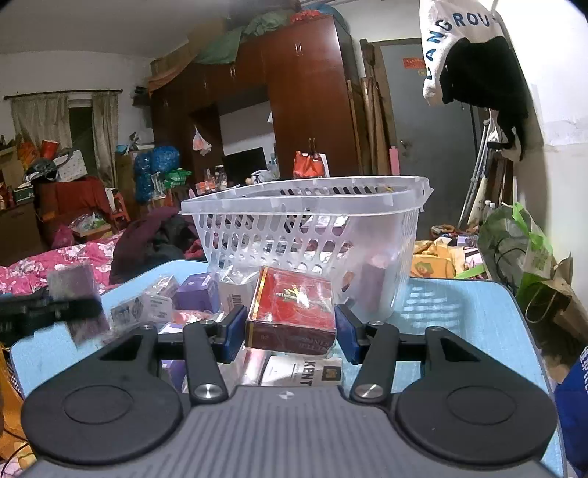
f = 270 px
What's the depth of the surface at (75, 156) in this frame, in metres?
2.28 meters.
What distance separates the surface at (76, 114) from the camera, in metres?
2.48 meters.
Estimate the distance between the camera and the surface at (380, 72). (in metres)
2.16 meters.
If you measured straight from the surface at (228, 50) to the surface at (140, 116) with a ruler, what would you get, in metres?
1.84 meters.
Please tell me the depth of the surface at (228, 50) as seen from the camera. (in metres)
2.31 meters.
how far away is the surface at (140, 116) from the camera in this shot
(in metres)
3.27 meters.
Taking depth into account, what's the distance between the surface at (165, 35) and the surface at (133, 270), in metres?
3.56 meters.
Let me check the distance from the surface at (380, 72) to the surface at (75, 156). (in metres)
3.39 meters.
